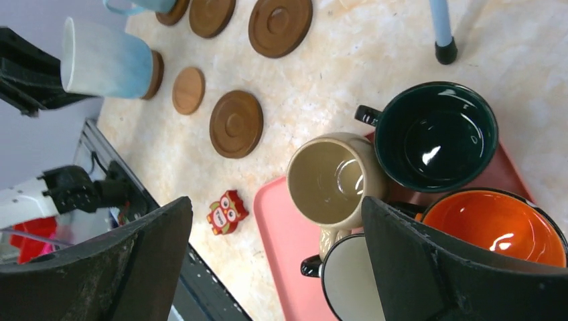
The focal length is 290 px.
Suppose the robot spins its wrist half a turn around the camera's viewing axis. Would the white mug near [343, 272] then appear left or right of the dark green cup near [437, 140]?
right

In a horizontally flipped copy of this image, which side of the dark green cup near [437, 140] would the beige cup near [336, 174] be on, left or right?
right

If you're looking at the white mug near [343, 272] in the image and want to look at the orange cup near [485, 217] next, which way do you shift your gaze, right or left?
right

If you subtract the horizontal image position of the beige cup near [336, 174] from that of the orange cup near [485, 217], measured from the left edge, is the result positive?
yes

